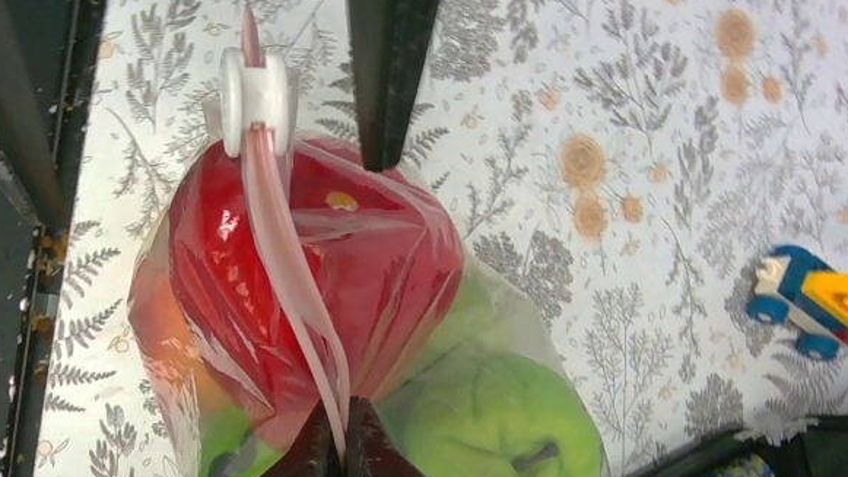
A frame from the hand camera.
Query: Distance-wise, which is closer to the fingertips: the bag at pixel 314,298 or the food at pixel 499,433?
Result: bag
